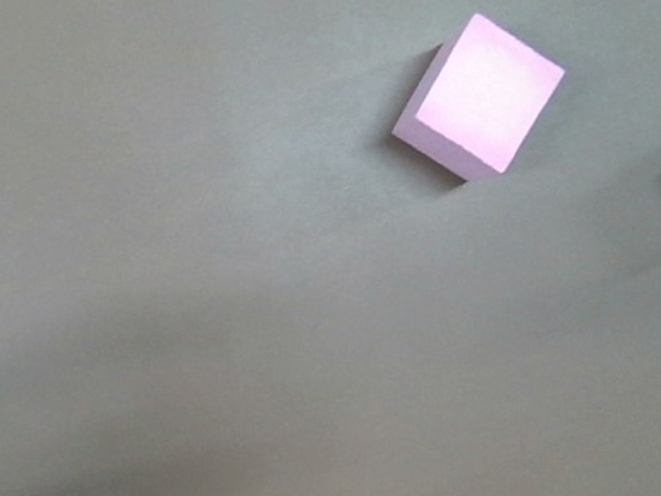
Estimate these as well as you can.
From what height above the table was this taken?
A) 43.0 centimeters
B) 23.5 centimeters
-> A)
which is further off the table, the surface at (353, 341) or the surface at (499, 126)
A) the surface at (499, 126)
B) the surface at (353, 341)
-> A)
